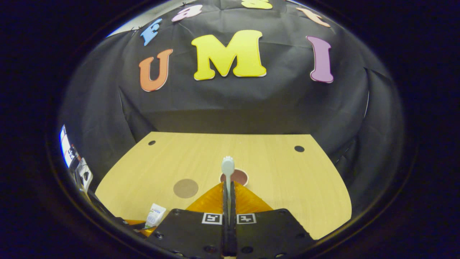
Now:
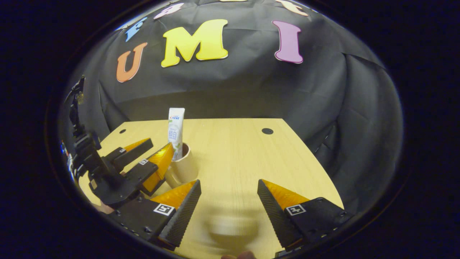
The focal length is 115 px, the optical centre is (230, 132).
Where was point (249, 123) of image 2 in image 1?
[283, 140]
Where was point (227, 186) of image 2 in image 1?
[271, 201]
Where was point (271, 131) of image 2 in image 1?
[303, 149]
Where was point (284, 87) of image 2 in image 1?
[315, 106]
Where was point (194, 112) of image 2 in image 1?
[228, 127]
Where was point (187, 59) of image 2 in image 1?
[223, 74]
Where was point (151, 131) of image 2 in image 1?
[186, 145]
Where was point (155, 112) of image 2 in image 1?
[186, 125]
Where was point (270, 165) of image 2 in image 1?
[303, 182]
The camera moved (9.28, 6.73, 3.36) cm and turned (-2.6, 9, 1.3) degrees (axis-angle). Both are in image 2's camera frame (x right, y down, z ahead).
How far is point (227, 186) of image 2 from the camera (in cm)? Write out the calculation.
Same point in image 1: (271, 201)
Lens distortion: too large to triangulate
Depth by eye ~ 27.0 cm
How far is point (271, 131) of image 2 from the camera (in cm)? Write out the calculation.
Same point in image 1: (303, 149)
Lens distortion: too large to triangulate
Depth by eye ~ 50.3 cm
